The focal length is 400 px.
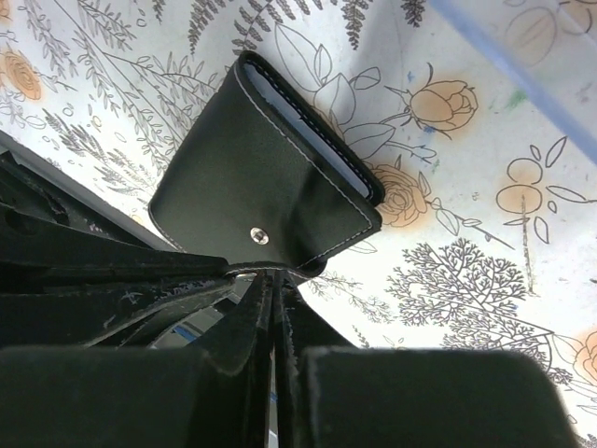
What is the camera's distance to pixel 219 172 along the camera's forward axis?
164mm

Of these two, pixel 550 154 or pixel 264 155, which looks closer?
pixel 550 154

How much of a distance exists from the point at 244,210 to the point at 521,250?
0.343ft

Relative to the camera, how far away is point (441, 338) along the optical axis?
7.27 inches

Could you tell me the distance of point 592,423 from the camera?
17.2 cm

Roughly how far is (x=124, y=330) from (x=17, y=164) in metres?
0.241

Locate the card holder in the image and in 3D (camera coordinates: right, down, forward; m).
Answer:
[250, 187], at (-0.019, -0.015, 0.162)

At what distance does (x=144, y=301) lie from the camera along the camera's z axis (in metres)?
0.120

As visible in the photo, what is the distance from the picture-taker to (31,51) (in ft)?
0.668

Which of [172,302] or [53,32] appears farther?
[53,32]

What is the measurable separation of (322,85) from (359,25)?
0.076 feet

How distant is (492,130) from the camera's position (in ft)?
0.406

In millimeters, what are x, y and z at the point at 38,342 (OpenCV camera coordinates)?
(-58, 27, 87)

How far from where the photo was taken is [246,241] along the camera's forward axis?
0.592 ft

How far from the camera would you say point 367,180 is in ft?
0.493

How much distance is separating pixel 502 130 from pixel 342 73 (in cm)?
5.2

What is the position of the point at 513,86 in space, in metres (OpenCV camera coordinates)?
(0.059, -0.038, 0.115)
